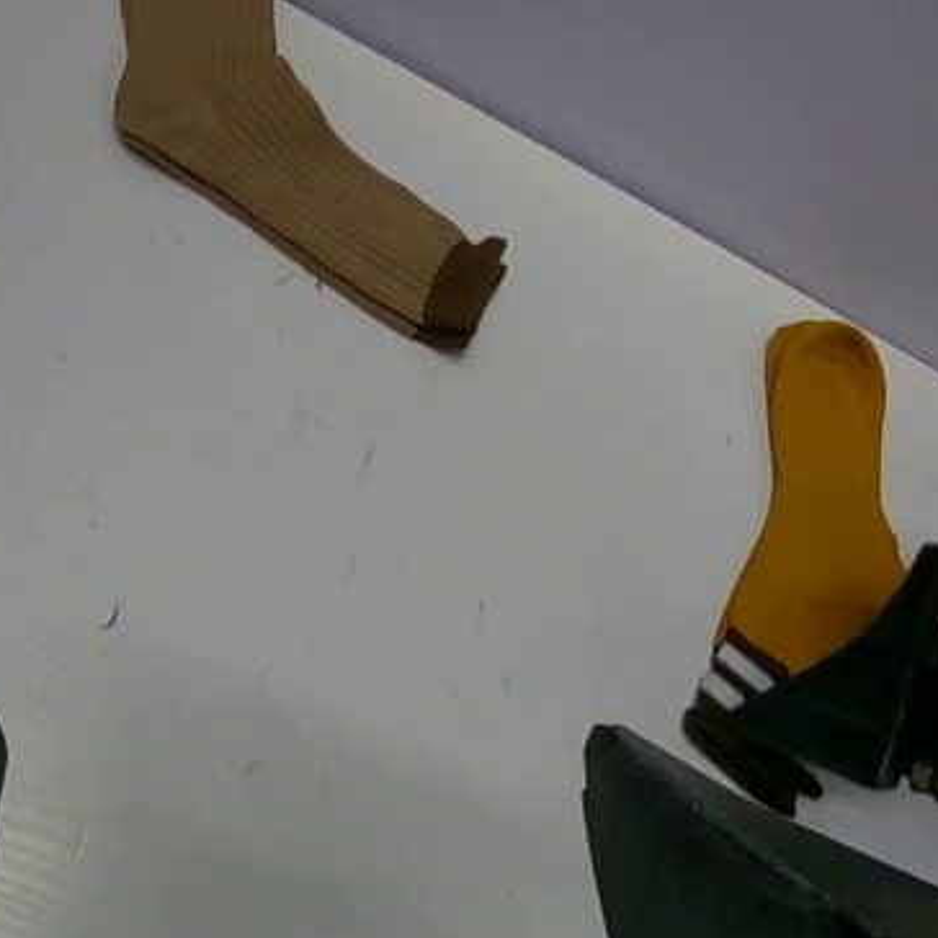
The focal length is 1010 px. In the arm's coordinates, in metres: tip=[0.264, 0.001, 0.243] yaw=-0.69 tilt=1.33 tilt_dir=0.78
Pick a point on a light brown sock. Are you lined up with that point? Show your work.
Light brown sock: at (212, 106)
Spot straight below the gripper: (68, 933)
Error right in the picture: about 0.018 m
Error up in the picture: about 0.380 m
Picture right, in the arm's axes = (cos(yaw), sin(yaw)) = (cos(-0.69), sin(-0.69)) = (0.771, -0.637)
Picture up, in the arm's axes = (-sin(yaw), cos(yaw)) = (0.637, 0.771)
Move = error right * picture right + error up * picture up = 0.018 * (0.771, -0.637) + 0.380 * (0.637, 0.771) = (0.256, 0.282) m
Goal = tip + move = (0.264, 0.001) + (0.256, 0.282) = (0.520, 0.283) m
Distance to move = sqrt(0.256^2 + 0.282^2) = 0.381 m
Lined up (within 0.02 m)? 0.381 >= 0.02, so no
